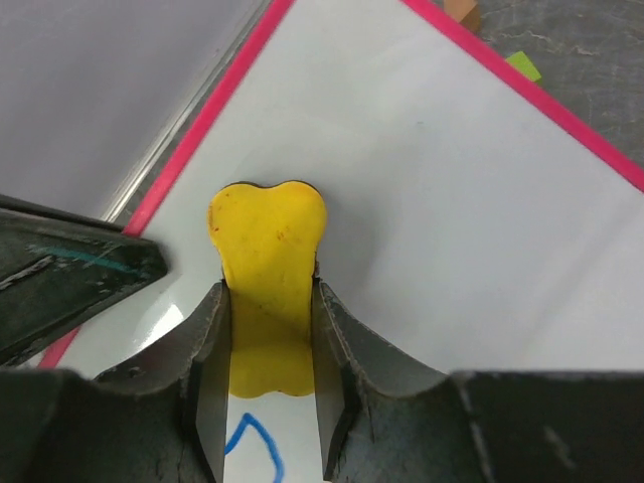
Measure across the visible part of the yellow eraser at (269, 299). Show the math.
True size: about 6.5 cm
Edges: (266, 188), (273, 390)
Apparent size = sqrt((273 - 266)^2 + (390 - 188)^2) = 202 px
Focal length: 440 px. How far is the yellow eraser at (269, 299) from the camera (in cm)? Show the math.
Distance = focal length * true size / apparent size = 440 * 6.5 / 202 = 14.2 cm
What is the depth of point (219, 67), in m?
0.461
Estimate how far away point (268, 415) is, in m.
0.162
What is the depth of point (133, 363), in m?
0.080
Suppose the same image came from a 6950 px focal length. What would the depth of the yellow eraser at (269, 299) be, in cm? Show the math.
Distance = focal length * true size / apparent size = 6950 * 6.5 / 202 = 223.6 cm
